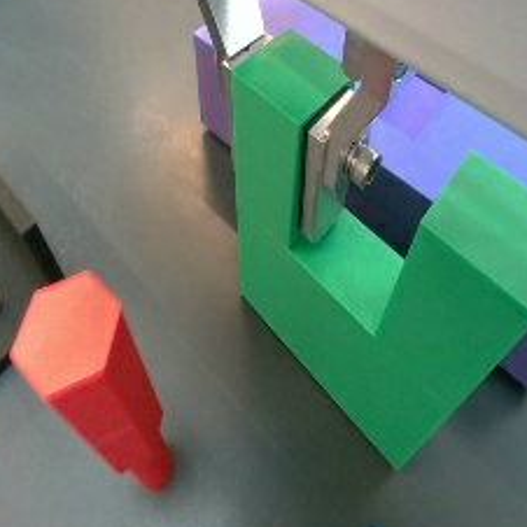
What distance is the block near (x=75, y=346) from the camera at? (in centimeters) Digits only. 7.5
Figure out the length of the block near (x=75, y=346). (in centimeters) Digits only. 5.5
